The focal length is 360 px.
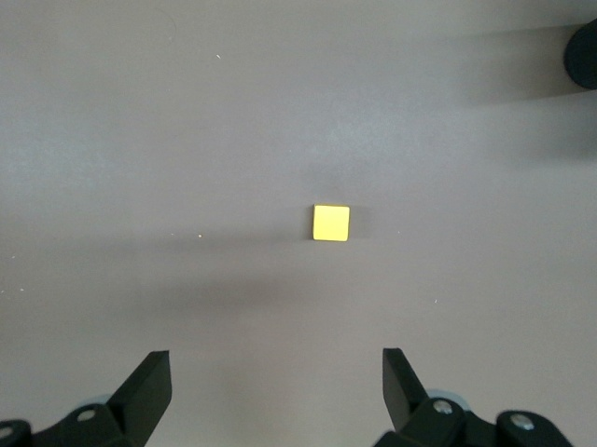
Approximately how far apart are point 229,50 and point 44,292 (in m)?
0.489

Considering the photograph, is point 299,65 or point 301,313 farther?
point 301,313

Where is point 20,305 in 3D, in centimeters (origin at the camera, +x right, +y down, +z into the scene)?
(-46.2, 13.4, 58.9)

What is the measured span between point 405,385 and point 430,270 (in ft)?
1.572

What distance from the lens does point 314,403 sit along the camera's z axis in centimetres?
59.9

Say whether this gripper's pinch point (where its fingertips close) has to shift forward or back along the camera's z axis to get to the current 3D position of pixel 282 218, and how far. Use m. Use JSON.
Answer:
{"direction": "forward", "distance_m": 0.399}

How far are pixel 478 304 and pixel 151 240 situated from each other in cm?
53.1

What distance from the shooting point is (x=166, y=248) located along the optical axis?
0.572 metres

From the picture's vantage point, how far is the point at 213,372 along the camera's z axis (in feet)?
1.957

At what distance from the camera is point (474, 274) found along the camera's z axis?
0.566m

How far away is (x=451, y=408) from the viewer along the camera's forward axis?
102 mm

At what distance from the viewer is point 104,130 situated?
55.1cm

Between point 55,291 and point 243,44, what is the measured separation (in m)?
0.496

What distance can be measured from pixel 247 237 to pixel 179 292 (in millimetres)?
144

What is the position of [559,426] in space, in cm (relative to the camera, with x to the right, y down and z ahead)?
(42.8, 33.5, 59.4)

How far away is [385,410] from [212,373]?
295mm

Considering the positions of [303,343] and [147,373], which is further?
[303,343]

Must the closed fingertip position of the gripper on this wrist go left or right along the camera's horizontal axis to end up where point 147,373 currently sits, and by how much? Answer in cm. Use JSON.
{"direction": "left", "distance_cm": 4.5}

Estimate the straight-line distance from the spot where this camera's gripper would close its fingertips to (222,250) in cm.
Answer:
42.3

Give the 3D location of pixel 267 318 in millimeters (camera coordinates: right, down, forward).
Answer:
(-54, 150, 583)

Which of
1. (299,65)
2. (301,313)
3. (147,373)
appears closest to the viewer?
(147,373)

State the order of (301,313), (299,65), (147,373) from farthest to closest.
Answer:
(301,313), (299,65), (147,373)

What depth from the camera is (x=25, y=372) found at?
1.978 ft

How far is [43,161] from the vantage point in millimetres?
559

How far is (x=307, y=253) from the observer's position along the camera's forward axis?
0.569 metres

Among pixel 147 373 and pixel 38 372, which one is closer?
pixel 147 373

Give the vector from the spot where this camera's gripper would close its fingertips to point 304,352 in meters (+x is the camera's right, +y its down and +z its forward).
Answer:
(0.017, 0.149, 0.425)
